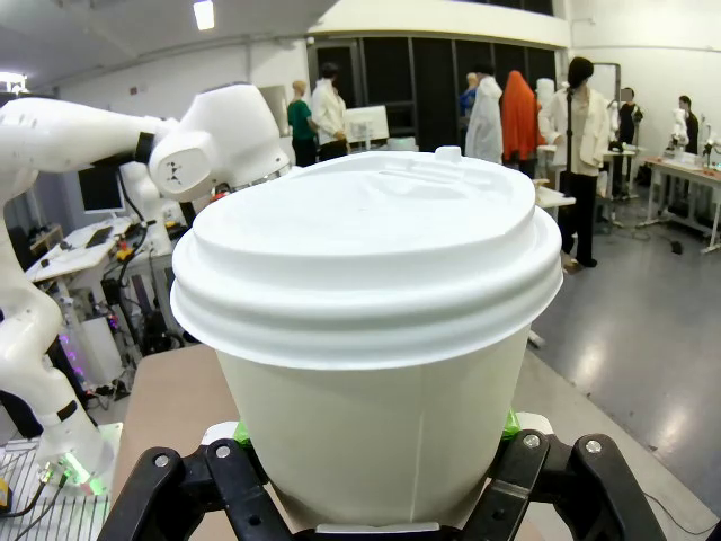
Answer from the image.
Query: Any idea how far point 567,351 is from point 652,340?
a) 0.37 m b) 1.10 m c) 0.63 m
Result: c)
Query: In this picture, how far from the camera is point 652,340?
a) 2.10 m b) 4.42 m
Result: a)
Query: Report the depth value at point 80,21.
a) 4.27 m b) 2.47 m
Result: b)
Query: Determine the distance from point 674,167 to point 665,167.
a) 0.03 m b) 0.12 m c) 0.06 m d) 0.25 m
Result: b)
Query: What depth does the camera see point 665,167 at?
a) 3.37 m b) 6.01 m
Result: a)
